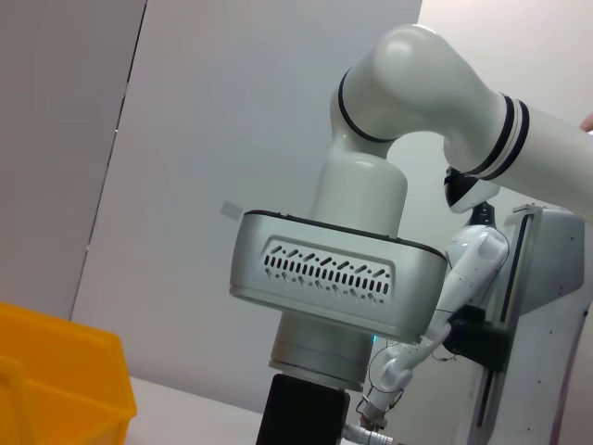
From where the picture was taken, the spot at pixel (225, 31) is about 33 in away.
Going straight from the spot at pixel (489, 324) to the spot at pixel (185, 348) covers 57 in.
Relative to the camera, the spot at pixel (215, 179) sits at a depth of 33 in.
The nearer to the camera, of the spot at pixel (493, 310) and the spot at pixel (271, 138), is the spot at pixel (271, 138).
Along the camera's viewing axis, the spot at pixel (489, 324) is 78 in out.
